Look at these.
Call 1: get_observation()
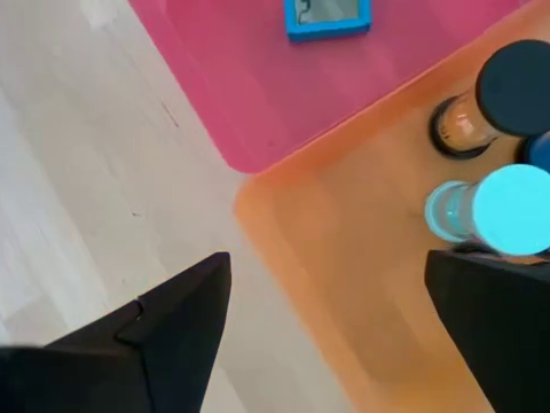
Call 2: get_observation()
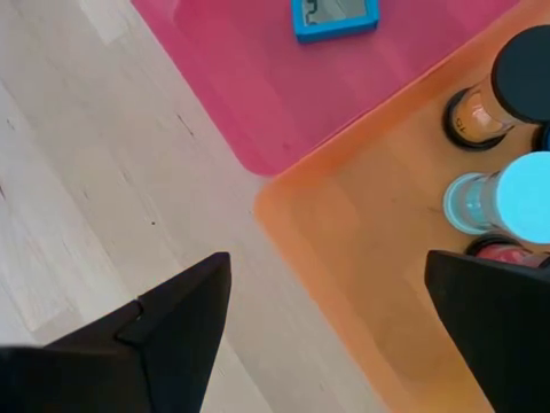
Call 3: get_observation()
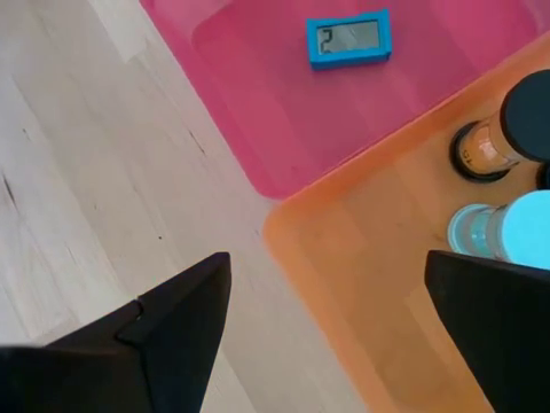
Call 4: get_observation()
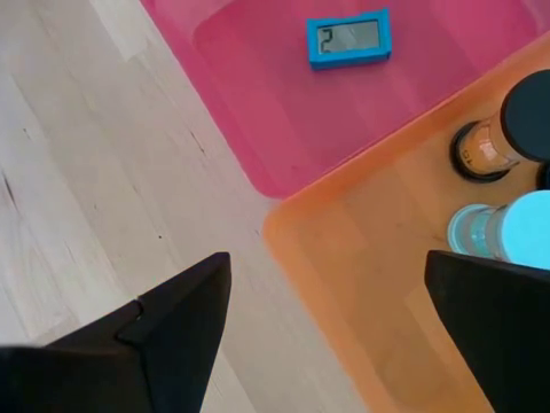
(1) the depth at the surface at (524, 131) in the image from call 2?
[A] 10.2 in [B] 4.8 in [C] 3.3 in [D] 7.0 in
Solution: A
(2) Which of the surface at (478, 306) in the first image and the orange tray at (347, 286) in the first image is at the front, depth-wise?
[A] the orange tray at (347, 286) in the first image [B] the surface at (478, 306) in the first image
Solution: B
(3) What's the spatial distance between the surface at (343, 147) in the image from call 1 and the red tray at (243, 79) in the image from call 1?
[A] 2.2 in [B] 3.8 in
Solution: B
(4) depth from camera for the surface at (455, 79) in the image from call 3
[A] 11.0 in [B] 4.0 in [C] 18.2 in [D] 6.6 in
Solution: A
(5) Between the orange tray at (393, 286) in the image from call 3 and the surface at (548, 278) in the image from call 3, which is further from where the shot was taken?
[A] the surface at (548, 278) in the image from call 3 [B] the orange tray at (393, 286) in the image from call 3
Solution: B
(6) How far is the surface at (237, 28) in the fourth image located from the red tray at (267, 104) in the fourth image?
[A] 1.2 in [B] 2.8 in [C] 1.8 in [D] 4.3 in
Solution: B
